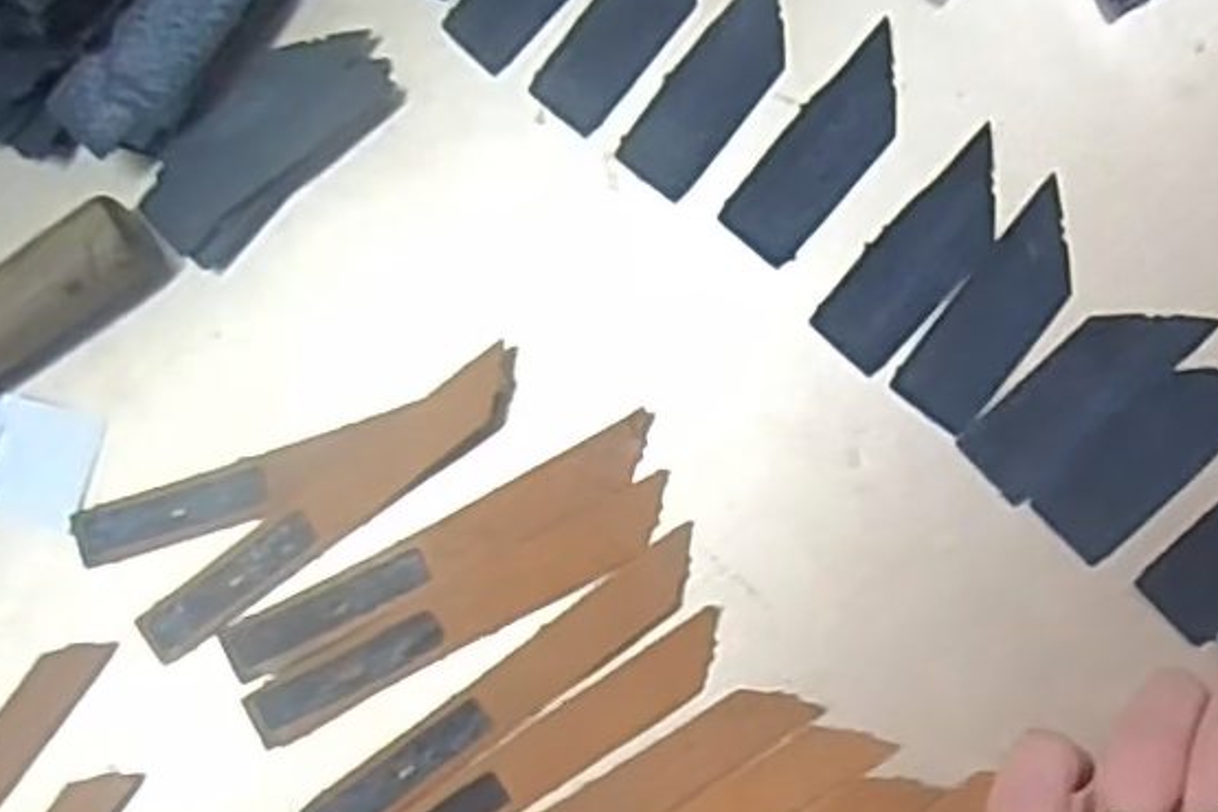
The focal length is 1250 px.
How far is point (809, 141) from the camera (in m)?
0.322
